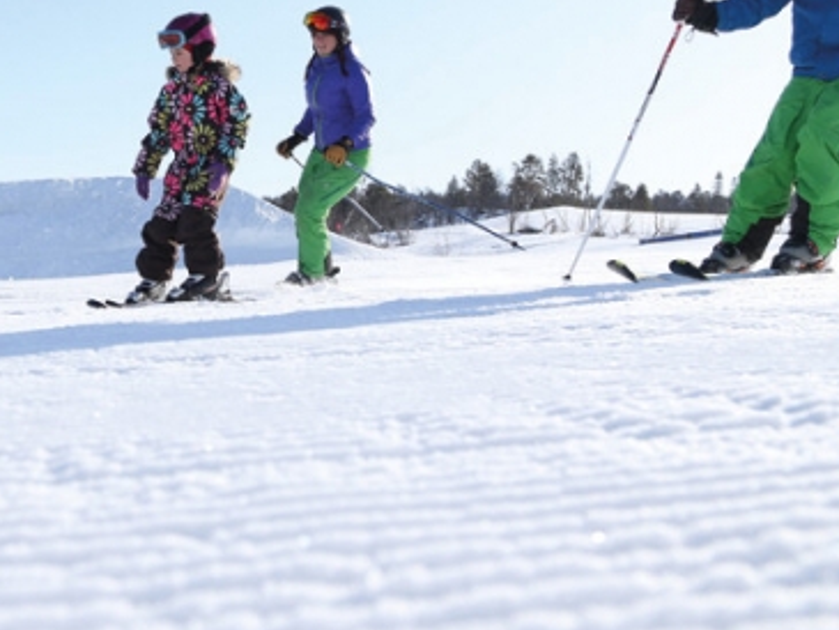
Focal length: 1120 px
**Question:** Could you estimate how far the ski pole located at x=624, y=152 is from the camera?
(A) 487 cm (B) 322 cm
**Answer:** (A) 487 cm

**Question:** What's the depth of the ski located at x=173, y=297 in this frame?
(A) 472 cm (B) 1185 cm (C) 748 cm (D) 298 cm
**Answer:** (A) 472 cm

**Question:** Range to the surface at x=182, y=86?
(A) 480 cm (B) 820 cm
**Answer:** (A) 480 cm

